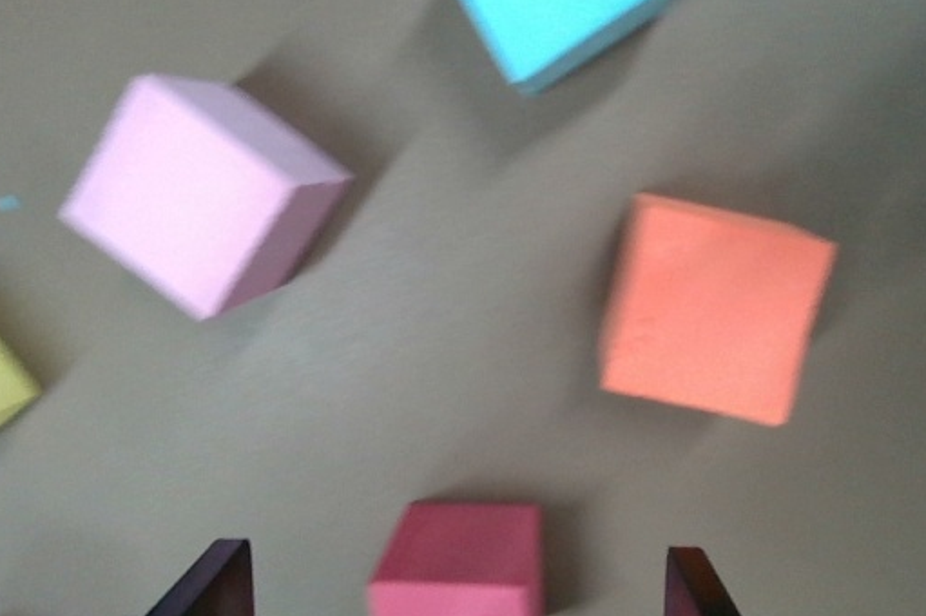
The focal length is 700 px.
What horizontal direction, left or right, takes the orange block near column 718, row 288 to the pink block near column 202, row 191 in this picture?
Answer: Left
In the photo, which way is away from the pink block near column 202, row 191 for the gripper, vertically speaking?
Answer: Down
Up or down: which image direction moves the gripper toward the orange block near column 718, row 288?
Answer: Up
